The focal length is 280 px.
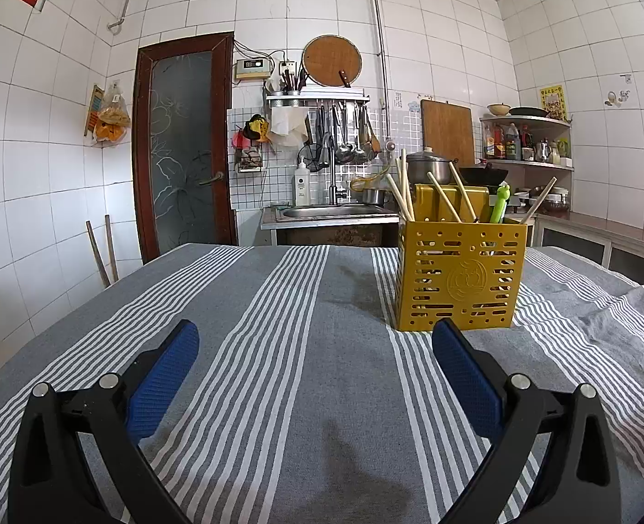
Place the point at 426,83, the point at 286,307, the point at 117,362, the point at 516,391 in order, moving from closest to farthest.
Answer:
the point at 516,391 → the point at 117,362 → the point at 286,307 → the point at 426,83

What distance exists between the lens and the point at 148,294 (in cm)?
38.1

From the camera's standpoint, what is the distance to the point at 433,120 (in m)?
1.613

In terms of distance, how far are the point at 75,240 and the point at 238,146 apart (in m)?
1.077

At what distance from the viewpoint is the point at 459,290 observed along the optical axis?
0.965 ft

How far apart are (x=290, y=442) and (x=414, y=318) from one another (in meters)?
0.202

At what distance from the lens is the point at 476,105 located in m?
1.654

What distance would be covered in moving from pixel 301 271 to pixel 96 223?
1.566 m

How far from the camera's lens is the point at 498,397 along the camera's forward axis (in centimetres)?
6.0

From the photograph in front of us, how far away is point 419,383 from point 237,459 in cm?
16.3

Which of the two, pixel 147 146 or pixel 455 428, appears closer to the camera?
pixel 455 428

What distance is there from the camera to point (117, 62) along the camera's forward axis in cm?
112.7

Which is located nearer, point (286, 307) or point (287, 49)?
point (286, 307)

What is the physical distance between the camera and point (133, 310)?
33.2cm

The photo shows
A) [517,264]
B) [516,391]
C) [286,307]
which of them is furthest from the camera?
[286,307]

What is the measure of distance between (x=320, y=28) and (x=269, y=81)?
522 millimetres

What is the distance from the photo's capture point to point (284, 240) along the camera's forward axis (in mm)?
1193

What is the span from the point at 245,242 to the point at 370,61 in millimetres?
1400

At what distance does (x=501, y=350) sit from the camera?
9.93 inches

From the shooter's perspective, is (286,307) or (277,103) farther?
(277,103)

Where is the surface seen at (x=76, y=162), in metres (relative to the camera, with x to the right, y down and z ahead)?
(-1.360, -0.523, 1.051)

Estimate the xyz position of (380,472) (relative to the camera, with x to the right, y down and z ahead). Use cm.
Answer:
(3.8, 13.5, 14.1)

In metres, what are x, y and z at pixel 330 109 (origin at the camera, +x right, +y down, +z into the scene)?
(0.054, -0.859, 1.439)
